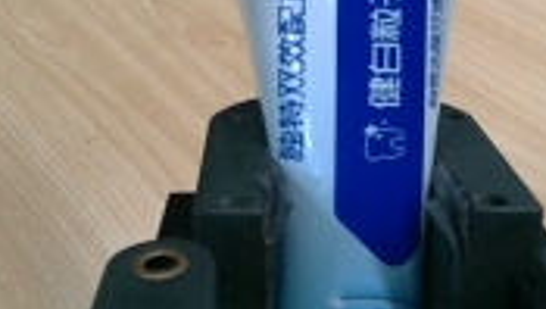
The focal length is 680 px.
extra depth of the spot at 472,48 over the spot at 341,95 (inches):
11.1
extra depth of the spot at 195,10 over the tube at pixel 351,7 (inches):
12.4
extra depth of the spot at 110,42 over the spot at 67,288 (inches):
4.0
